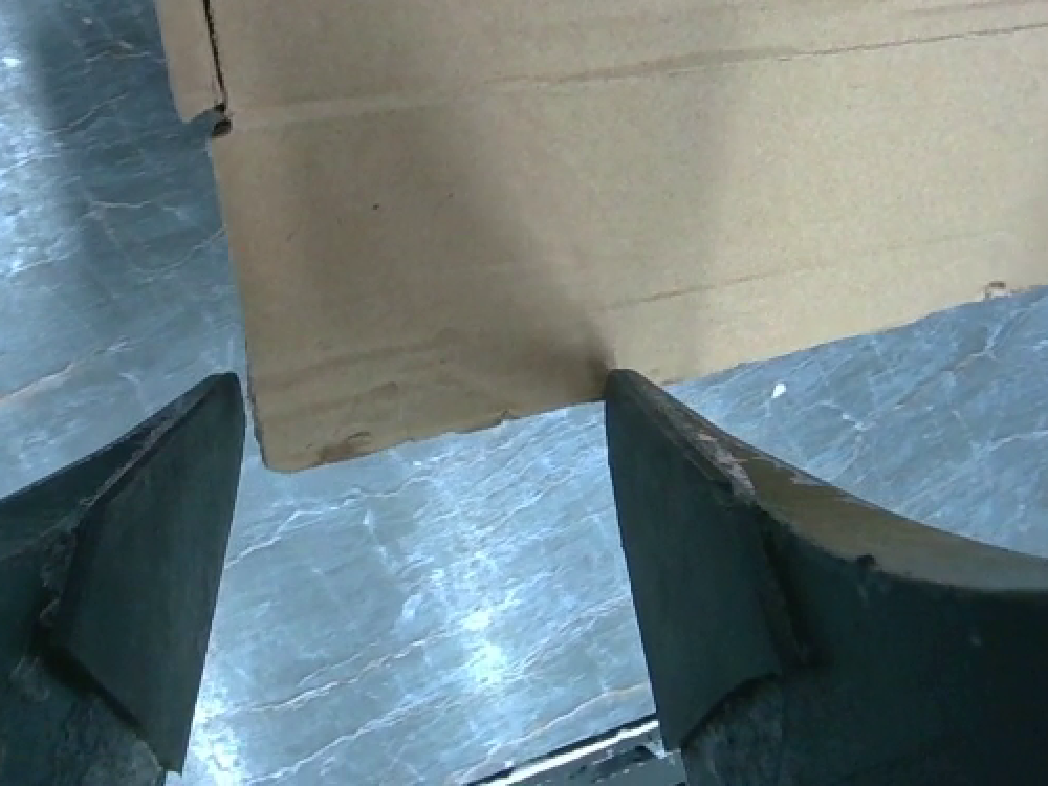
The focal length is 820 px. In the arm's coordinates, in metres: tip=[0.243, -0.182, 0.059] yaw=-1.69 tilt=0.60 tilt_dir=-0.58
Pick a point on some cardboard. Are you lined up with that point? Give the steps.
Cardboard: at (661, 80)
Going straight down, the gripper lands at: (412, 389)
Gap right in the picture ≈ 0.035 m
Gap up in the picture ≈ 0.055 m
Picture right, in the arm's axes = (cos(yaw), sin(yaw)) = (cos(-1.69), sin(-1.69)) = (-0.119, -0.993)
Picture up, in the arm's axes = (-sin(yaw), cos(yaw)) = (0.993, -0.119)
Move = gap right × picture right + gap up × picture up = 0.035 × (-0.119, -0.993) + 0.055 × (0.993, -0.119) = (0.050, -0.041) m
New position = tip + move = (0.243, -0.182) + (0.050, -0.041) = (0.293, -0.223) m
Distance to move = √(0.050² + (-0.041)²) = 0.065 m
Lined up (within 0.02 m)? 0.065 ≥ 0.02, so no
